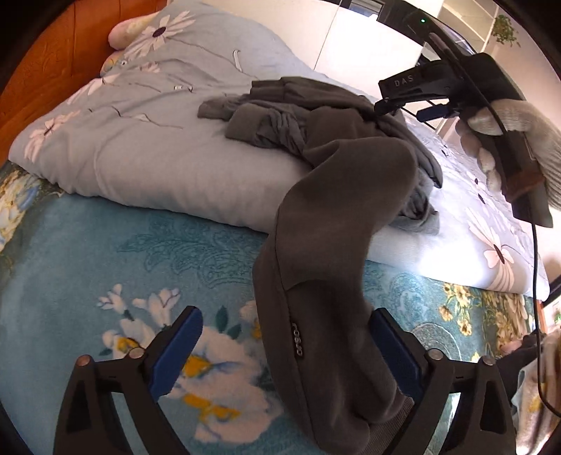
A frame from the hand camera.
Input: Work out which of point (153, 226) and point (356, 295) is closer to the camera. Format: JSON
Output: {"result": "point (356, 295)"}
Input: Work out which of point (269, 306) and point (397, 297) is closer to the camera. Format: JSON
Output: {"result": "point (269, 306)"}
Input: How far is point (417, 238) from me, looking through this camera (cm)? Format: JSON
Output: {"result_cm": 23.3}
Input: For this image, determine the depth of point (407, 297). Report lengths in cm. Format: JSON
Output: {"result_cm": 22.3}
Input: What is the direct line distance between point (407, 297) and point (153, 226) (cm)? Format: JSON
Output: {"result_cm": 29.4}
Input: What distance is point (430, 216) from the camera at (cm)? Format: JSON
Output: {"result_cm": 22.5}
